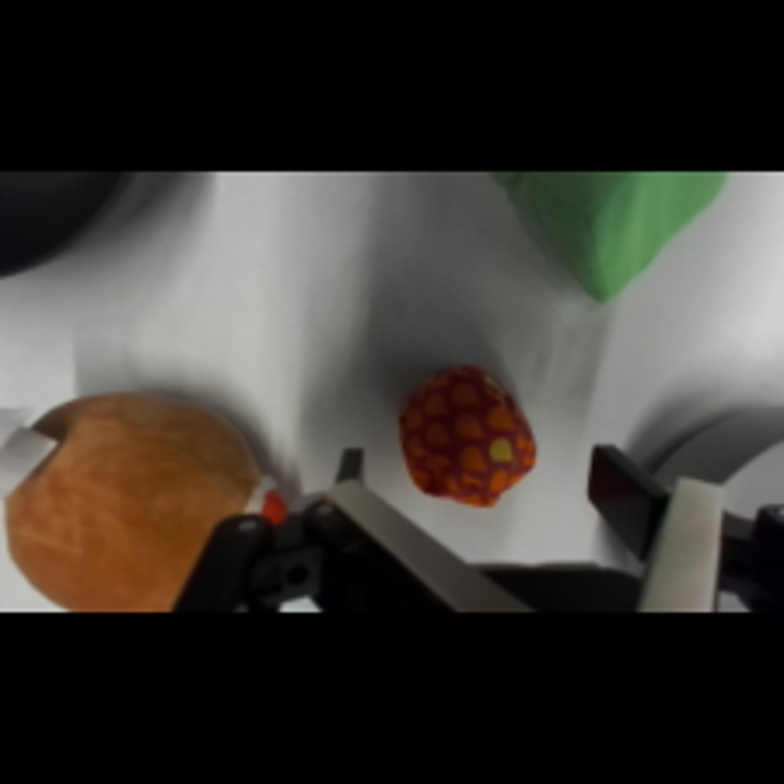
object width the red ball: 6.1cm.
